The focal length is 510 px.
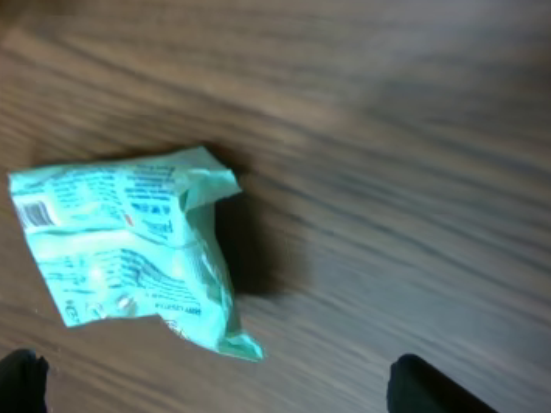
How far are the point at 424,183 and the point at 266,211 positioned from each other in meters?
0.06

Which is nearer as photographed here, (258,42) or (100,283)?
(258,42)

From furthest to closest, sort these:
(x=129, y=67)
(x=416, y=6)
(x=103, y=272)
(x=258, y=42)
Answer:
(x=103, y=272)
(x=129, y=67)
(x=258, y=42)
(x=416, y=6)

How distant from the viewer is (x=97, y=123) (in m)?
0.20

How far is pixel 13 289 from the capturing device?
11.07 inches

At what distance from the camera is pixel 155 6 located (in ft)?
0.56

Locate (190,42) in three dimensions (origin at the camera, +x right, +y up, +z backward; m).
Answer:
(-0.030, 0.056, -0.170)

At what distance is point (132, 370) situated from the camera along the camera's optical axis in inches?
10.28

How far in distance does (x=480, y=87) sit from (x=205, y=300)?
0.354 ft

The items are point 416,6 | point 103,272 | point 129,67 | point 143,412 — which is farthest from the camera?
point 143,412

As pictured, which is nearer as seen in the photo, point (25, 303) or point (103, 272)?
point (103, 272)

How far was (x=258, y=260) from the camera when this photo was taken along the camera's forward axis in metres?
0.20

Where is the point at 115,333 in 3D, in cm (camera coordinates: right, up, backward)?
(-8.3, -6.5, -25.4)

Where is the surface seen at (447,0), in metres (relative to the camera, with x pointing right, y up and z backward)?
(0.045, 0.054, -0.134)

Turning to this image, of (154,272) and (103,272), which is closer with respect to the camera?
(154,272)

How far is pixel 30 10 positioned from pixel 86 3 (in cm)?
3.1

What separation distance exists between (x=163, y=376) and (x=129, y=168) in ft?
0.41

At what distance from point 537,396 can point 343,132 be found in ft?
0.34

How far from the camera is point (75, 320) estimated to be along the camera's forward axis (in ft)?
0.74

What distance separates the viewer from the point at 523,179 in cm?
14.4

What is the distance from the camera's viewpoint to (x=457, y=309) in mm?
169

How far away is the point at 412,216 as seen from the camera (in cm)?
16.2

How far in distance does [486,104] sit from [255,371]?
5.64 inches
